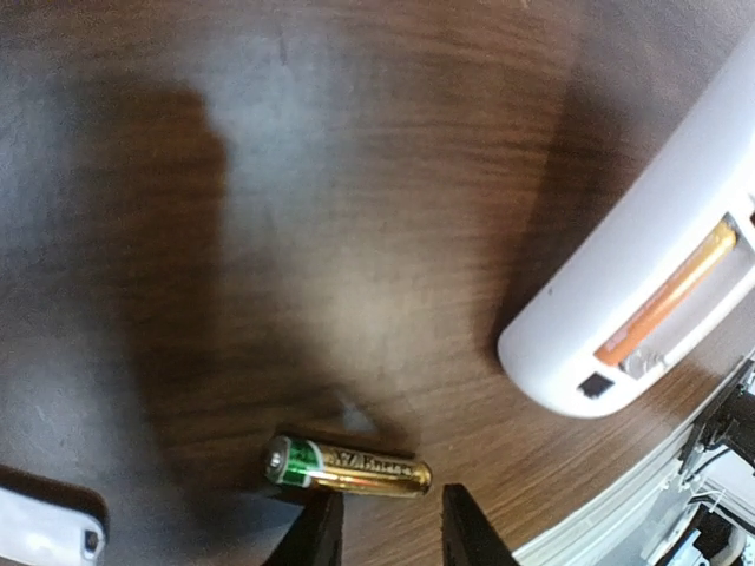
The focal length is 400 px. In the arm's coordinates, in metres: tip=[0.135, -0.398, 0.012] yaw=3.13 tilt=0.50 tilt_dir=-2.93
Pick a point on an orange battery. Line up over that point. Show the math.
Orange battery: at (720, 242)
Going straight down, the gripper lands at: (391, 500)
Error right in the image ~ 0.056 m
Error up in the image ~ 0.071 m
Image right, in the arm's axes = (cos(yaw), sin(yaw)) = (cos(3.13), sin(3.13)) = (-1.000, 0.012)
Image up, in the arm's axes = (-sin(yaw), cos(yaw)) = (-0.012, -1.000)
Move = error right * image right + error up * image up = 0.056 * (-1.000, 0.012) + 0.071 * (-0.012, -1.000) = (-0.057, -0.070) m
New position = tip + move = (0.135, -0.398) + (-0.057, -0.070) = (0.078, -0.468) m
Distance to move = sqrt((-0.057)**2 + (-0.070)**2) = 0.090 m
Lined up already (within 0.02 m)? 0.090 >= 0.02, so no
